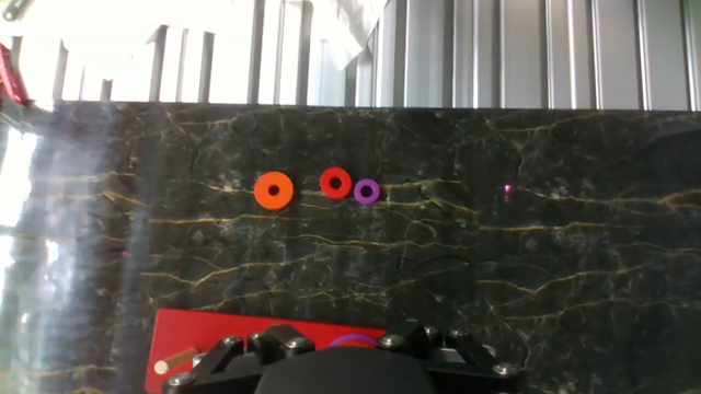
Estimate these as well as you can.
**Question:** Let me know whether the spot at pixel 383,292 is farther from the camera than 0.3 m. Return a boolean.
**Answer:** true

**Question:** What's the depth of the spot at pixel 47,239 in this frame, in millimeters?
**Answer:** About 386 mm from the camera.

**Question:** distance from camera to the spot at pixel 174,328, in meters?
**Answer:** Close to 0.364 m.

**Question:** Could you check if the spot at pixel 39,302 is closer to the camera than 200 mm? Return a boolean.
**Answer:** false

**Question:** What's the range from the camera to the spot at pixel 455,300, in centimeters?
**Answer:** It's roughly 37.8 cm from the lens.

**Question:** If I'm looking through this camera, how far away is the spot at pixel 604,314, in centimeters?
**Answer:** It's about 37.6 cm away.

